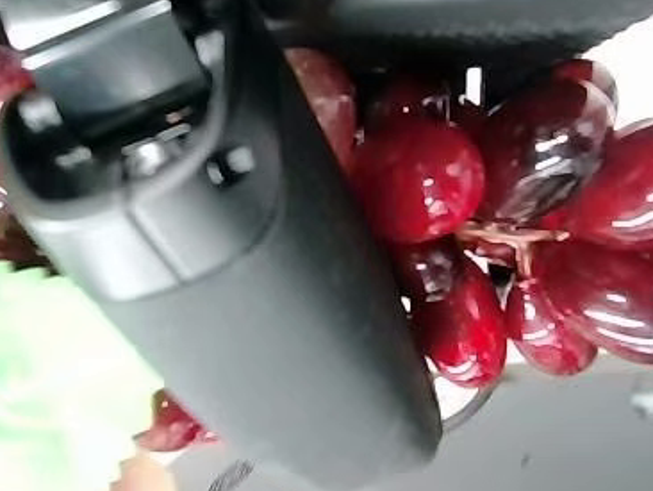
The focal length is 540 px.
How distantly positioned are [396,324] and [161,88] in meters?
0.05

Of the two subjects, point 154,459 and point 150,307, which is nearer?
point 150,307

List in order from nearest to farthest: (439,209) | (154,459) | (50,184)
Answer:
(50,184)
(439,209)
(154,459)

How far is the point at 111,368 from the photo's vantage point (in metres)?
0.10

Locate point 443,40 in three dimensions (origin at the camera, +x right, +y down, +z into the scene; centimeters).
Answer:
(1.6, -2.9, 7.5)

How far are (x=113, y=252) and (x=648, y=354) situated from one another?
8.2 cm

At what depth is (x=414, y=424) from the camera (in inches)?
3.49

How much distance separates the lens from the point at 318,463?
0.08m

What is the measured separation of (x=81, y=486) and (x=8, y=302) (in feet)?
0.13

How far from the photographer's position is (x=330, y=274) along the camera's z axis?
2.65 inches

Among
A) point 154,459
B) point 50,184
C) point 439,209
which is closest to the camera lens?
point 50,184

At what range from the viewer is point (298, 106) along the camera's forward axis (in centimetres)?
6.4

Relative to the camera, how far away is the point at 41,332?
0.341ft

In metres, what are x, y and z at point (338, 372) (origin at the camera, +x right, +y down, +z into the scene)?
(0.002, 0.017, 0.073)

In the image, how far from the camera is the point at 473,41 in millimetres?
74

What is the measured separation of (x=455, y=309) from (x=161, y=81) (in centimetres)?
6.1

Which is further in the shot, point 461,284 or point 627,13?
point 461,284

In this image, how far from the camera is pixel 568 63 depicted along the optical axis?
0.08m

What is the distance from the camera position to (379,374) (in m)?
0.08

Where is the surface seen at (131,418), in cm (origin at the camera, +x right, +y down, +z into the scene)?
(-3.6, 3.2, 10.6)

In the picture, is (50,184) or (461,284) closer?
(50,184)

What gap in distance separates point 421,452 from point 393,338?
27 millimetres

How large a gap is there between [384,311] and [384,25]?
0.04 meters
